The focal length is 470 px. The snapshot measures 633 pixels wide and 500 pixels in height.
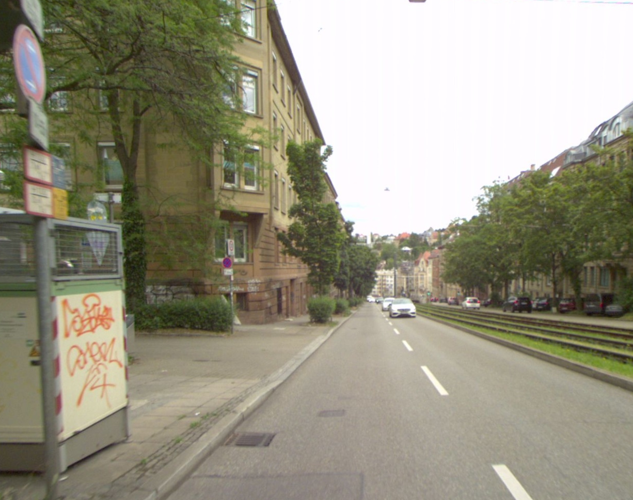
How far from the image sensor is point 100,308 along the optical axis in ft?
14.2

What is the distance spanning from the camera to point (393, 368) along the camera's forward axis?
36.9 ft

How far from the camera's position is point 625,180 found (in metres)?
26.9

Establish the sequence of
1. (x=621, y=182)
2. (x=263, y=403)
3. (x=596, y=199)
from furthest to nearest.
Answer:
1. (x=596, y=199)
2. (x=621, y=182)
3. (x=263, y=403)

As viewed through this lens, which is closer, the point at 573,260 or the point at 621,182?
the point at 621,182

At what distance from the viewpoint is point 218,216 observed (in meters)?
21.2

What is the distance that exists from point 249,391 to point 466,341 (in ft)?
36.3

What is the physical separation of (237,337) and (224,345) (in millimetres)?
2382

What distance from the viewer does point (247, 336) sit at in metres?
18.0

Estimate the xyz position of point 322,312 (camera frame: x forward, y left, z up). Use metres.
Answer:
(23.14, -0.34, -3.13)

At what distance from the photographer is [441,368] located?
10.9 m

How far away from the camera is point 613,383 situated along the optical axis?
7621 millimetres

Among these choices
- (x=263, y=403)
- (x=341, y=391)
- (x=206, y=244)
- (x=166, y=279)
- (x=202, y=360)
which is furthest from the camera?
(x=166, y=279)

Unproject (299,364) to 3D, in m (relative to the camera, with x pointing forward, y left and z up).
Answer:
(11.43, 0.40, -2.82)

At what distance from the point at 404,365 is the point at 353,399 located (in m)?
4.67

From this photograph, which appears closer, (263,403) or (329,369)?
(263,403)

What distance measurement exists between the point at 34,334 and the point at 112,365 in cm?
97

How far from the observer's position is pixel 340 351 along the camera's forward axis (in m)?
14.1

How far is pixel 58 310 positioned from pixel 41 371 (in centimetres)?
60

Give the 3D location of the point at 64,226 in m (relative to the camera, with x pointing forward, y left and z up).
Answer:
(9.72, 4.76, 0.39)

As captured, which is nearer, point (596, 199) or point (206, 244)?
point (206, 244)

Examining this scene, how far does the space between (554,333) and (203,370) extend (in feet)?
49.9

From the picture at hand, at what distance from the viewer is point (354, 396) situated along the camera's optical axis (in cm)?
774
